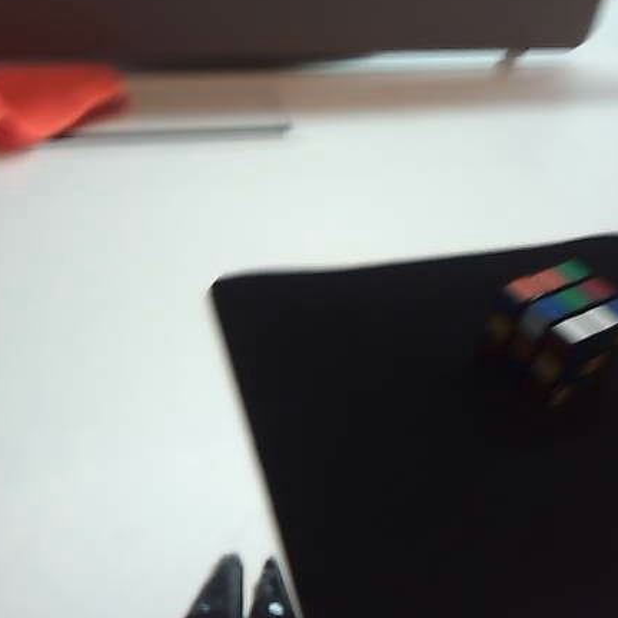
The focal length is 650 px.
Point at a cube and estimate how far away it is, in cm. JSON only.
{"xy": [557, 325], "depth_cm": 35.9}
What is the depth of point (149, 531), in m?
0.31
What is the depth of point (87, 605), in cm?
28.4
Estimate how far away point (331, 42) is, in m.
0.71
